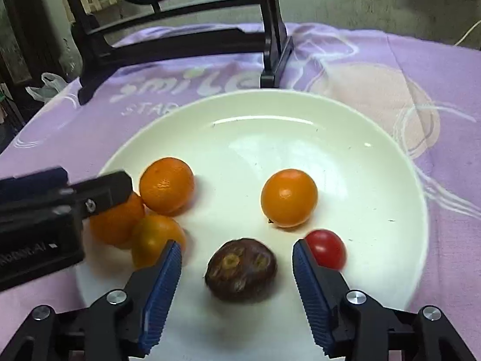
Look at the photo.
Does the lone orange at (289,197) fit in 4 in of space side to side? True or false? True.
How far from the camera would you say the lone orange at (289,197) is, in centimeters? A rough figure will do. Around 17 cm.
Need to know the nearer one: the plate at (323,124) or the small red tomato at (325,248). It looks like the small red tomato is nearer.
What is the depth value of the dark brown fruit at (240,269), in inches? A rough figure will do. Maybe 6 in.
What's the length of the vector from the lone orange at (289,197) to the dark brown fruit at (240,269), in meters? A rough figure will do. They're about 0.05 m apart.
